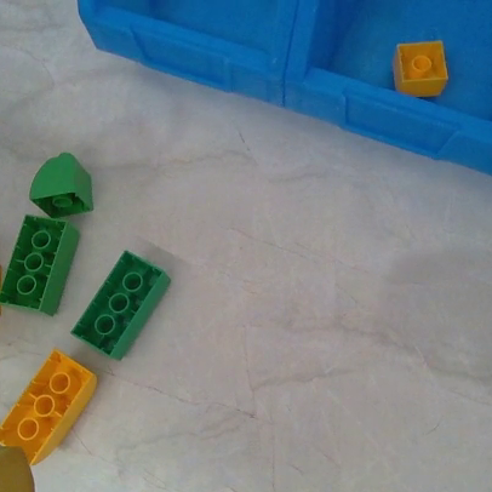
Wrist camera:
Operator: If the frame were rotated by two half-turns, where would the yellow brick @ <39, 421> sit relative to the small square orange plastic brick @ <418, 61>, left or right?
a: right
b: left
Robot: b
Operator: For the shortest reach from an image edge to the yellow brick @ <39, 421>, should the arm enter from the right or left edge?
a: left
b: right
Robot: a
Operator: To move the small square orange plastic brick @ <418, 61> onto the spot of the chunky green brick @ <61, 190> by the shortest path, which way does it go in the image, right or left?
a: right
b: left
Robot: b
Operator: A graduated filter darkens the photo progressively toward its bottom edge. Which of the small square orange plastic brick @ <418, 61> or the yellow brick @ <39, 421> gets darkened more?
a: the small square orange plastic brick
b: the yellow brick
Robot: b
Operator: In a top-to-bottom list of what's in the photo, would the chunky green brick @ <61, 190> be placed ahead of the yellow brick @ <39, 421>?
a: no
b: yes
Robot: b
